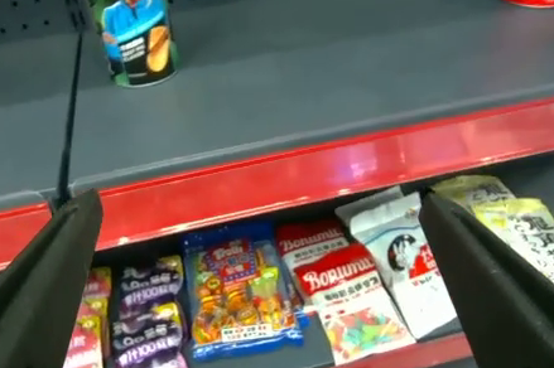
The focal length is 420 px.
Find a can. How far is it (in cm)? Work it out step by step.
Pixel: (130, 11)
Opposite edges: (102, 41), (170, 28)
Span in pixels = √((170 - 102)² + (41 - 28)²) = 69 px
Actual span ≈ 5.8 cm
Distance = focal length · actual span / span in pixels = 420 · 5.8 / 69 = 35.3 cm
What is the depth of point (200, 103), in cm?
33.3
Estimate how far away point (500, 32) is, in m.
0.37
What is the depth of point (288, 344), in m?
0.61
